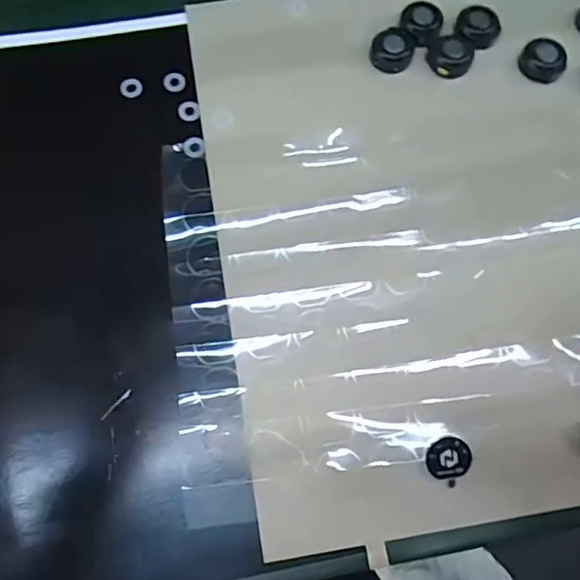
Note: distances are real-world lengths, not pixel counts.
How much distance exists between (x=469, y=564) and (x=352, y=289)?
0.763 ft

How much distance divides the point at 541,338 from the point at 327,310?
0.12 m

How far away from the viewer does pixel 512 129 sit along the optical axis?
0.38 metres

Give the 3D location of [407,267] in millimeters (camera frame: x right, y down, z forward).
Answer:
(72, -14, 346)

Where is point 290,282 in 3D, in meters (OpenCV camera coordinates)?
(0.000, -0.005, 0.342)

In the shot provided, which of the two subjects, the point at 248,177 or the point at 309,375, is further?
the point at 248,177

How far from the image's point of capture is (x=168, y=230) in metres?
0.34

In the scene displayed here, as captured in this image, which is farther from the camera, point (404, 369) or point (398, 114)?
point (398, 114)

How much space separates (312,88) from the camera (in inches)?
15.10

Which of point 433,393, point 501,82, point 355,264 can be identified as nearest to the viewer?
point 433,393

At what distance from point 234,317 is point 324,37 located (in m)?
0.21

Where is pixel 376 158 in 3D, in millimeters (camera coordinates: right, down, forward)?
(56, -85, 365)

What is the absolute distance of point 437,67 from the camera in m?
0.38

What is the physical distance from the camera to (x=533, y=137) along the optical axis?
1.228 ft

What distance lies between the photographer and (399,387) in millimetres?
316

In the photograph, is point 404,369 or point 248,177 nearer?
point 404,369

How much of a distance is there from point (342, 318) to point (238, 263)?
0.234 feet

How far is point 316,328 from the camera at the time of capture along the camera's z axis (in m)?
0.33

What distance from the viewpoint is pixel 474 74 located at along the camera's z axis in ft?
1.26

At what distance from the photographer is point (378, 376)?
31.9 cm

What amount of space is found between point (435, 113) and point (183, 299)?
0.20 m

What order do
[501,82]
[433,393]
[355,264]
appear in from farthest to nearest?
1. [501,82]
2. [355,264]
3. [433,393]

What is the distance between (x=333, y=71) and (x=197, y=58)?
9.3cm
